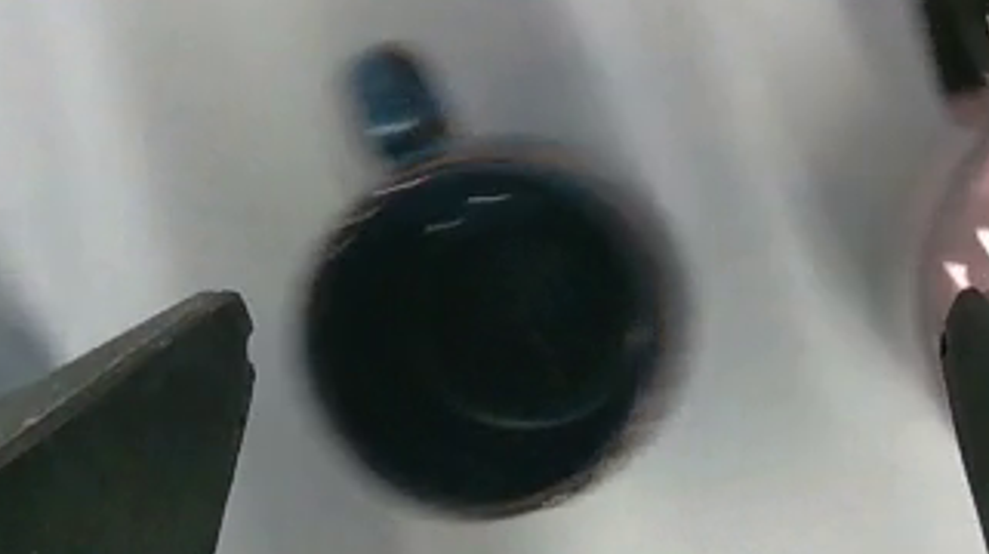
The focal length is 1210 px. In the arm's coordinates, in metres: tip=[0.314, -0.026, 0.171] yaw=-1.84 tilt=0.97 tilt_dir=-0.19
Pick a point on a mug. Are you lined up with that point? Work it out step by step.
Mug: at (491, 312)
Spot straight below the gripper: (661, 299)
Offset right in the picture ≈ -0.043 m
Offset up in the picture ≈ -0.003 m
Picture right, in the arm's axes = (cos(yaw), sin(yaw)) = (cos(-1.84), sin(-1.84)) = (-0.266, -0.964)
Picture up, in the arm's axes = (-sin(yaw), cos(yaw)) = (0.964, -0.266)
Move = offset right * picture right + offset up * picture up = -0.043 * (-0.266, -0.964) + (-0.003) * (0.964, -0.266) = (0.009, 0.042) m
Goal = tip + move = (0.314, -0.026) + (0.009, 0.042) = (0.323, 0.016) m
Distance to move = sqrt(0.009^2 + 0.042^2) = 0.043 m
Lined up (within 0.02 m)? 0.043 >= 0.02, so no
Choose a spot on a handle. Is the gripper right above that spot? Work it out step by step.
Handle: at (402, 121)
Spot straight below the gripper: (661, 299)
Offset right in the picture ≈ -0.054 m
Offset up in the picture ≈ 0.039 m
Picture right, in the arm's axes = (cos(yaw), sin(yaw)) = (cos(-1.84), sin(-1.84)) = (-0.266, -0.964)
Picture up, in the arm's axes = (-sin(yaw), cos(yaw)) = (0.964, -0.266)
Move = offset right * picture right + offset up * picture up = -0.054 * (-0.266, -0.964) + 0.039 * (0.964, -0.266) = (0.052, 0.042) m
Goal = tip + move = (0.314, -0.026) + (0.052, 0.042) = (0.366, 0.016) m
Distance to move = sqrt(0.052^2 + 0.042^2) = 0.067 m
Lined up (within 0.02 m)? 0.067 >= 0.02, so no
